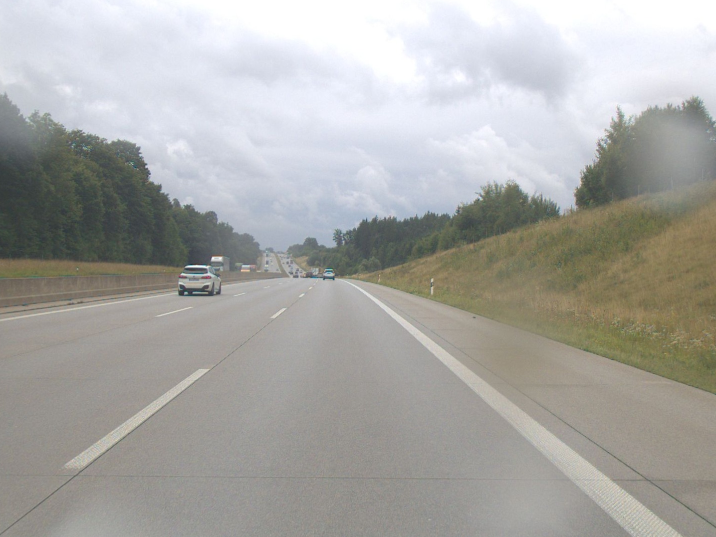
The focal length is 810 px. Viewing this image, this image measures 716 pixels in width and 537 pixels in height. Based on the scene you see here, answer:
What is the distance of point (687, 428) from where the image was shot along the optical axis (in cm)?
797

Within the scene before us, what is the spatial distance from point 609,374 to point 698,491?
20.9 ft

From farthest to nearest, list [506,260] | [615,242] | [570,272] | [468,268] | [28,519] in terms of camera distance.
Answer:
1. [468,268]
2. [506,260]
3. [615,242]
4. [570,272]
5. [28,519]

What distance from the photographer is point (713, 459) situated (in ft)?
21.9

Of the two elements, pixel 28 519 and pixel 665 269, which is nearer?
pixel 28 519

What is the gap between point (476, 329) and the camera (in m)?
20.5

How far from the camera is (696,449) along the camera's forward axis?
706 centimetres

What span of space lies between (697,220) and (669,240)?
3.08 metres

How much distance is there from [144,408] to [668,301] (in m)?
19.6

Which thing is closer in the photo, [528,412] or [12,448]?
[12,448]

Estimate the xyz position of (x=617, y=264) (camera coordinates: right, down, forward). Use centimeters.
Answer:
(1157, -18, 3599)

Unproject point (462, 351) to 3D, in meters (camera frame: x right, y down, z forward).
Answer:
(1.96, 1.49, 15.13)

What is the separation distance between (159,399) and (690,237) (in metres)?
29.8

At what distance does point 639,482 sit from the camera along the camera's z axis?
19.3ft

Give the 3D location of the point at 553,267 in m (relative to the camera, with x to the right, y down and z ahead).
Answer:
(10.88, -0.06, 44.97)

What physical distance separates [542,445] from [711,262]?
896 inches

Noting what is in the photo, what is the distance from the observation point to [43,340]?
16.2 m

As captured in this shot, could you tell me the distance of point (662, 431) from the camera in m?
7.79

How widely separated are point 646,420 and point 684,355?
262 inches

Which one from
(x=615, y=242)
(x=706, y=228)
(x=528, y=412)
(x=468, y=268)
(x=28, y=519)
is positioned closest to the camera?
(x=28, y=519)

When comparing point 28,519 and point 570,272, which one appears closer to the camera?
point 28,519

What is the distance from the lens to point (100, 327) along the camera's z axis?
1994cm

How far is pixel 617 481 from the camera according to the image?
587 centimetres
